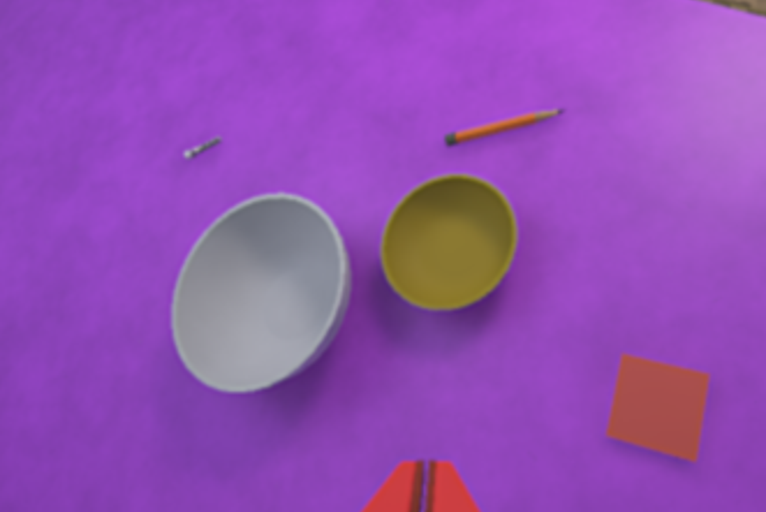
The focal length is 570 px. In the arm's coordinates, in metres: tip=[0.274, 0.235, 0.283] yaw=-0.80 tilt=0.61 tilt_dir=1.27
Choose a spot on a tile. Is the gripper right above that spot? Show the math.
Tile: pixel (658, 406)
Where the gripper would land if lowered straight down: (586, 464)
Gap right in the picture ≈ 0.044 m
Gap up in the picture ≈ 0.031 m
Picture right, in the arm's axes = (cos(yaw), sin(yaw)) = (cos(-0.80), sin(-0.80)) = (0.697, -0.717)
Picture up, in the arm's axes = (-sin(yaw), cos(yaw)) = (0.717, 0.697)
Move = gap right × picture right + gap up × picture up = 0.044 × (0.697, -0.717) + 0.031 × (0.717, 0.697) = (0.053, -0.010) m
New position = tip + move = (0.274, 0.235) + (0.053, -0.010) = (0.327, 0.225) m
Distance to move = √(0.053² + (-0.010)²) = 0.054 m
Lined up (within 0.02 m)? 0.054 ≥ 0.02, so no
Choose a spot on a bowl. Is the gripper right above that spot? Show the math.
Bowl: pixel (450, 242)
Where the gripper would land if lowered straight down: (586, 464)
Gap right in the picture ≈ -0.084 m
Gap up in the picture ≈ 0.152 m
Picture right, in the arm's axes = (cos(yaw), sin(yaw)) = (cos(-0.80), sin(-0.80)) = (0.697, -0.717)
Picture up, in the arm's axes = (-sin(yaw), cos(yaw)) = (0.717, 0.697)
Move = gap right × picture right + gap up × picture up = -0.084 × (0.697, -0.717) + 0.152 × (0.717, 0.697) = (0.050, 0.166) m
New position = tip + move = (0.274, 0.235) + (0.050, 0.166) = (0.324, 0.401) m
Distance to move = √(0.050² + 0.166²) = 0.173 m
Lined up (within 0.02 m)? 0.173 ≥ 0.02, so no
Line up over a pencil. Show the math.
Pencil: pixel (498, 126)
Where the gripper would land if lowered straight down: (586, 464)
Gap right in the picture ≈ -0.043 m
Gap up in the picture ≈ 0.240 m
Picture right, in the arm's axes = (cos(yaw), sin(yaw)) = (cos(-0.80), sin(-0.80)) = (0.697, -0.717)
Picture up, in the arm's axes = (-sin(yaw), cos(yaw)) = (0.717, 0.697)
Move = gap right × picture right + gap up × picture up = -0.043 × (0.697, -0.717) + 0.240 × (0.717, 0.697) = (0.142, 0.198) m
New position = tip + move = (0.274, 0.235) + (0.142, 0.198) = (0.416, 0.433) m
Distance to move = √(0.142² + 0.198²) = 0.244 m
Already lined up (within 0.02 m)? 0.244 ≥ 0.02, so no
